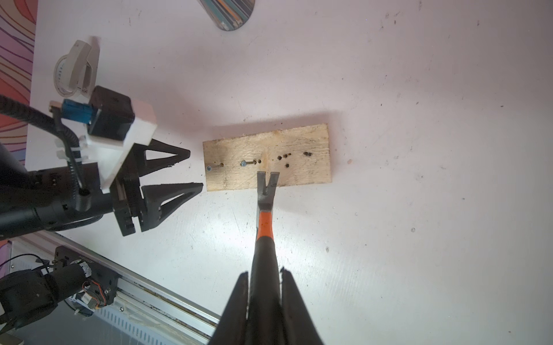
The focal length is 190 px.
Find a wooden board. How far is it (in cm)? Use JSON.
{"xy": [300, 145], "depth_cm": 28.2}
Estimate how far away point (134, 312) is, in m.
0.426
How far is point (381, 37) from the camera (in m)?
0.284
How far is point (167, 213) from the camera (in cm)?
25.9
